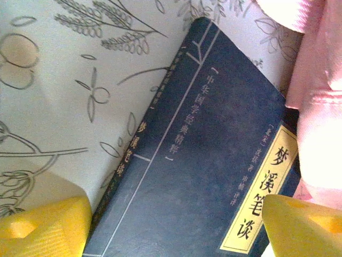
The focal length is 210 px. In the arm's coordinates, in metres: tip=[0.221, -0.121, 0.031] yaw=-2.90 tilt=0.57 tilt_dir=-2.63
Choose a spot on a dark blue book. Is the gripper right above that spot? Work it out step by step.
Dark blue book: pixel (203, 160)
Going straight down, the gripper lands at: (164, 193)
Error right in the image ≈ 0.023 m
Error up in the image ≈ 0.011 m
Image right, in the arm's axes = (cos(yaw), sin(yaw)) = (cos(-2.90), sin(-2.90)) = (-0.971, -0.239)
Image up, in the arm's axes = (-sin(yaw), cos(yaw)) = (0.239, -0.971)
Move = error right * image right + error up * image up = 0.023 * (-0.971, -0.239) + 0.011 * (0.239, -0.971) = (-0.020, -0.016) m
Goal = tip + move = (0.221, -0.121) + (-0.020, -0.016) = (0.201, -0.137) m
Length of the move = sqrt((-0.020)^2 + (-0.016)^2) = 0.026 m
Lined up (within 0.02 m)? 0.026 >= 0.02, so no
